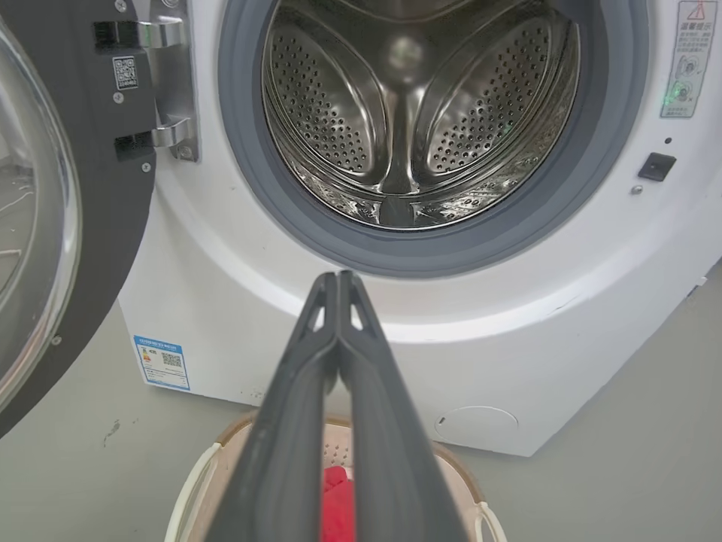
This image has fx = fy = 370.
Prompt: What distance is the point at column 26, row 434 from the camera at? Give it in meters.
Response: About 0.499 meters.

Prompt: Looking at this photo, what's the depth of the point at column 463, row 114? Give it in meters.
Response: About 0.670 meters.

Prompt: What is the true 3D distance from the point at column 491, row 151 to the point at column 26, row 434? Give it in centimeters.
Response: About 88.0 centimeters.

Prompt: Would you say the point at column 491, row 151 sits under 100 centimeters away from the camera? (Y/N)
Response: Y.

